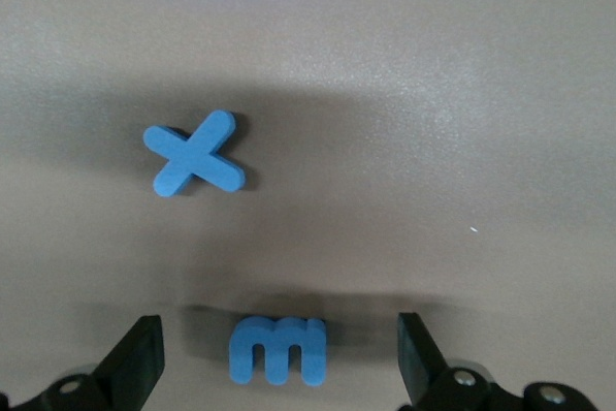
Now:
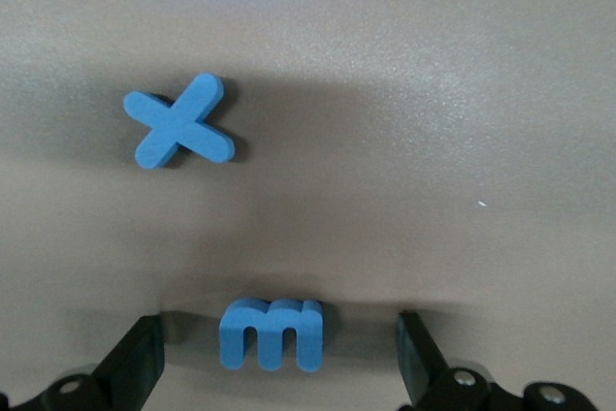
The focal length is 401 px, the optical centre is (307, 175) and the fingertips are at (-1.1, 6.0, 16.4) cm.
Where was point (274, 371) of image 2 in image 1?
[280, 385]
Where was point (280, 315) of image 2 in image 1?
[286, 333]
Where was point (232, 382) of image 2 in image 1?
[239, 391]
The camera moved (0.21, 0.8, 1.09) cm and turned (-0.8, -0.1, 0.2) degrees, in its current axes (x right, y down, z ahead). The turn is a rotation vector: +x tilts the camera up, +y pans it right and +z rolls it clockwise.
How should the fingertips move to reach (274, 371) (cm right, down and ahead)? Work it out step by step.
Same point in image 1: (280, 385)
Lens distortion: small
Corrected for the turn = (280, 385) rotated by (0.8, 0.1, -0.2) degrees = (282, 378)
Shift in x = 282 − 274 = 8 px, too small to triangulate
Depth ≈ 14.9 cm
Right of the camera = (x − centre x) × depth ÷ focal length = (274 − 307) × 14.9 ÷ 401 = -1.2 cm
Down from the camera = (y − centre y) × depth ÷ focal length = (371 − 175) × 14.9 ÷ 401 = 7.3 cm
From the fingertips = (right, down, depth) − fingertips = (-1.2, 7.3, 14.9) − (-1.1, 6.0, 16.4) = (-0.1, 1.3, -1.5) cm
Between the fingers? maybe
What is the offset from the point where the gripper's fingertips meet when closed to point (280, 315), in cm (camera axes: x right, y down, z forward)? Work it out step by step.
Same point in image 1: (286, 333)
Lens distortion: small
Corrected for the turn = (286, 333) rotated by (0.8, 0.1, -0.2) degrees = (287, 327)
Shift in y = 327 − 315 = 12 px
Pixels from centre = 327 − 175 = 152 px
Depth = (focal length × move down − pixels from centre × move ahead) ÷ shift = (401 × 0.8 − 152 × 1.09) ÷ 12 = (320.8 − 165.68) ÷ 12 = 155.12 ÷ 12 = 12.9 cm
Right of the camera = (x − centre x) × depth ÷ focal length = (280 − 307) × 12.9 ÷ 401 = -0.9 cm
Down from the camera = (y − centre y) × depth ÷ focal length = (315 − 175) × 12.9 ÷ 401 = 4.5 cm
From the fingertips = (right, down, depth) − fingertips = (-0.9, 4.5, 12.9) − (-1.1, 6.0, 16.4) = (0.2, -1.5, -3.5) cm
Between the fingers? no
